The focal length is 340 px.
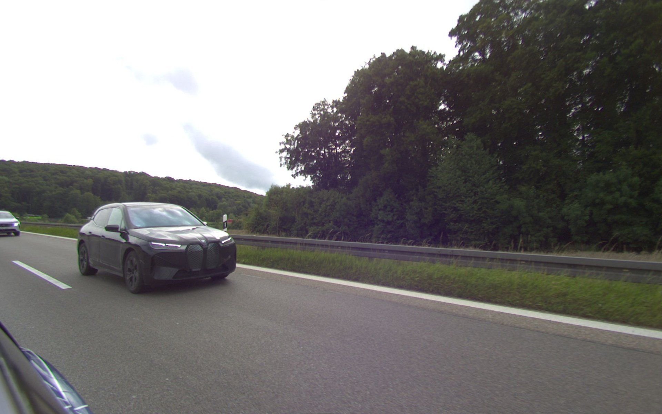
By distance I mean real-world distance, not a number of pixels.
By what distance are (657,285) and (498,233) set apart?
38.4m

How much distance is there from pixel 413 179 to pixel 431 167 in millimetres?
2800

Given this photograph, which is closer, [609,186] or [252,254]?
[252,254]

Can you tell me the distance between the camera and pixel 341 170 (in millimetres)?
65990

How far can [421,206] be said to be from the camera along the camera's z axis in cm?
4375

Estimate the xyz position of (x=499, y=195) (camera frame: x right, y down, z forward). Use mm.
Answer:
(19299, -1119, 38261)

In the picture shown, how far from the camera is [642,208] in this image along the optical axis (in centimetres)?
3253

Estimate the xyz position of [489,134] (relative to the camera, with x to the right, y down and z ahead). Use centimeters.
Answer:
(2070, -879, 4364)

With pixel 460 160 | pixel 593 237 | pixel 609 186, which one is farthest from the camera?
pixel 460 160

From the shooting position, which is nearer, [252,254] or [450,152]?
[252,254]

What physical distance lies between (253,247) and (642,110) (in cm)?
4270

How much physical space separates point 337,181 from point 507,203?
3363 cm

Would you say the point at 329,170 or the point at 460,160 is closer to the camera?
the point at 460,160

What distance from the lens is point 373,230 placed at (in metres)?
49.4

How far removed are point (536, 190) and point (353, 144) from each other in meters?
32.6

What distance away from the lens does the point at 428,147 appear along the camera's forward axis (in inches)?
1792

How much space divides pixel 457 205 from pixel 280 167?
38183 mm

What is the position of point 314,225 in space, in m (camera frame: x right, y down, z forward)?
(-1.76, 3.06, 54.29)

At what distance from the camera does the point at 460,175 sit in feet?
136

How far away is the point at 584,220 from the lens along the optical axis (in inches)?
1309

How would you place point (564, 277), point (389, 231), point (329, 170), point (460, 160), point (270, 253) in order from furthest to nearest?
point (329, 170), point (389, 231), point (460, 160), point (270, 253), point (564, 277)

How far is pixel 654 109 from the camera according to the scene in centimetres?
3326

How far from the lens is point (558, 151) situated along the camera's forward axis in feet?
136
